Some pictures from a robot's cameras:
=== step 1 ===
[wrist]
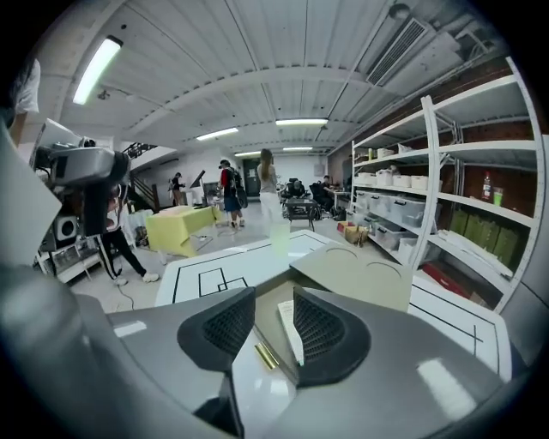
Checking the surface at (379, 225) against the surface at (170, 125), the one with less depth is the surface at (379, 225).
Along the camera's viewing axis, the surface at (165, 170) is 4.7 metres out.
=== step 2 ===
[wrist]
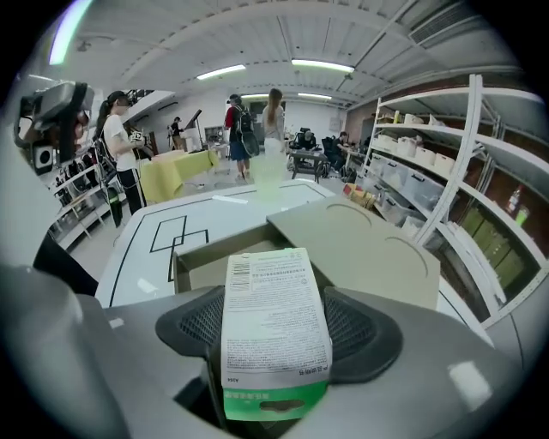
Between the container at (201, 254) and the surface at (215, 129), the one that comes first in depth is the container at (201, 254).
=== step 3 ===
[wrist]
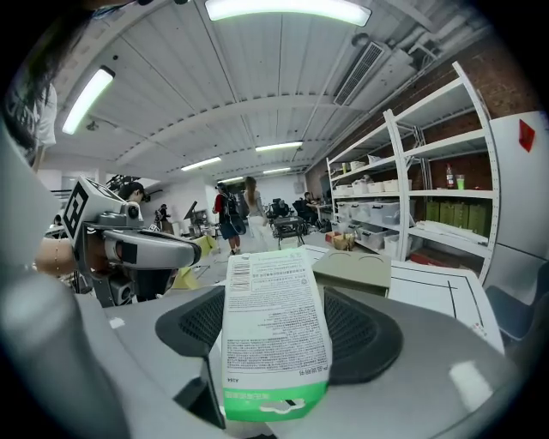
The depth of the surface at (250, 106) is 1.8 metres.
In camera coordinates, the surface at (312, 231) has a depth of 3.9 metres.
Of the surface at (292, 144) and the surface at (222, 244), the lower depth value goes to the surface at (292, 144).
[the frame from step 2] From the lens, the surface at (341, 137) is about 3.4 metres away.
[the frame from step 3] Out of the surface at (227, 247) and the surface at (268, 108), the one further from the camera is the surface at (227, 247).
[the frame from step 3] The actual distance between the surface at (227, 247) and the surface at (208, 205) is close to 2.5 metres.
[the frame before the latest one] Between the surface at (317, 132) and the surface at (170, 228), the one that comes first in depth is the surface at (170, 228).
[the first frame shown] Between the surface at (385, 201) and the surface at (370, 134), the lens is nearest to the surface at (385, 201).
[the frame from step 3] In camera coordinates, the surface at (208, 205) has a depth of 5.0 metres.
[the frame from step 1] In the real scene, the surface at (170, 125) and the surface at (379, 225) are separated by 5.0 metres, point to point.
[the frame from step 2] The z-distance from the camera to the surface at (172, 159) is 1.0 metres.
